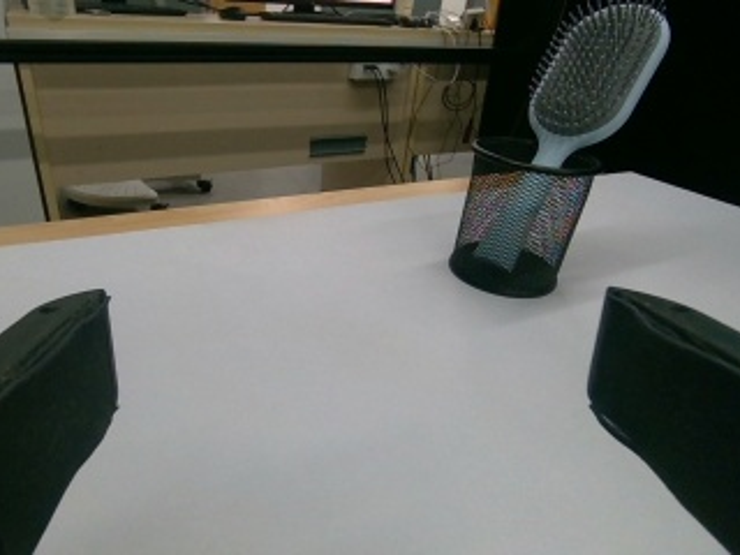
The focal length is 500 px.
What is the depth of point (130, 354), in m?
0.29
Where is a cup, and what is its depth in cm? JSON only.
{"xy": [514, 274], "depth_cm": 36.5}
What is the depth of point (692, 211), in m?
0.56
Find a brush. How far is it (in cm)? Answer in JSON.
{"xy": [607, 49], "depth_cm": 35.7}
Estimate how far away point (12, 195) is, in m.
1.30
